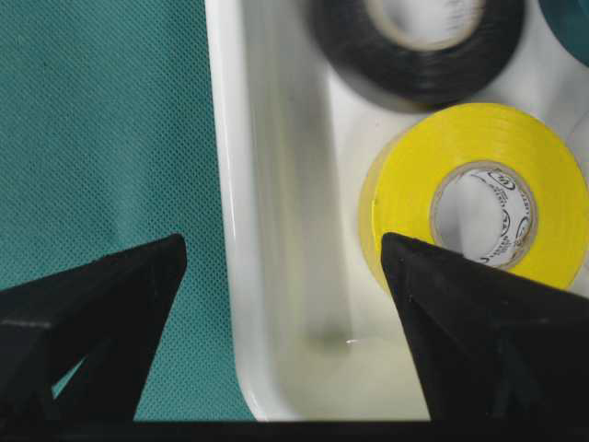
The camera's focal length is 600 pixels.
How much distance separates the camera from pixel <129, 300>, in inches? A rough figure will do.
4
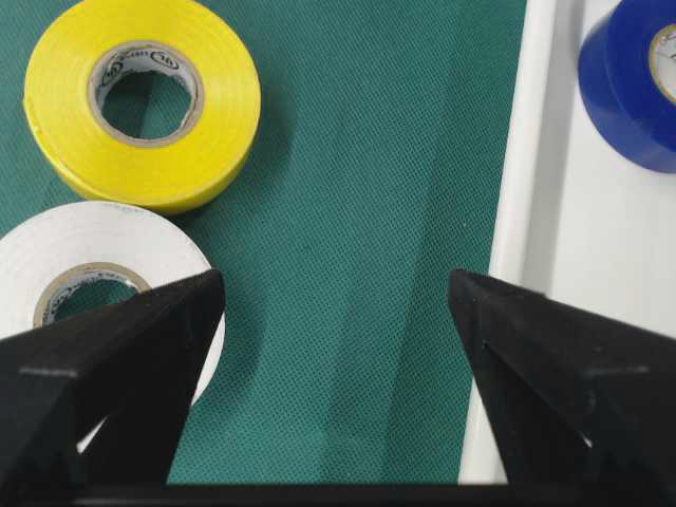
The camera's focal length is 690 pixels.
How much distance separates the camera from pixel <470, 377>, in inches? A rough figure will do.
10
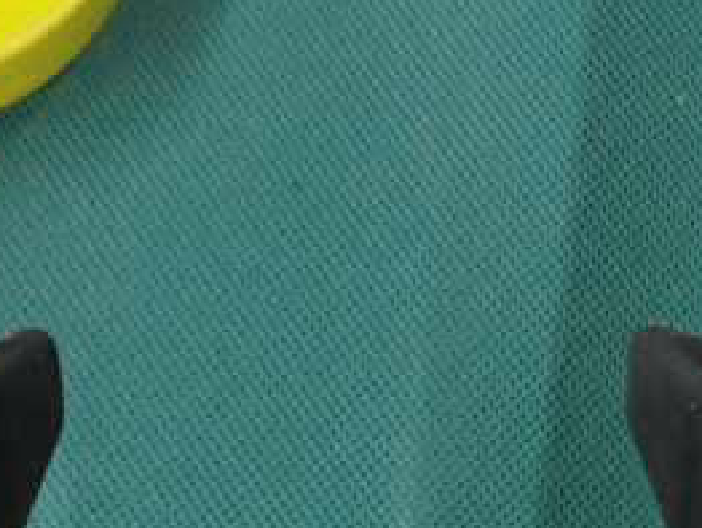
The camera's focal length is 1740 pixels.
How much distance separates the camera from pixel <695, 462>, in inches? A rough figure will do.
5
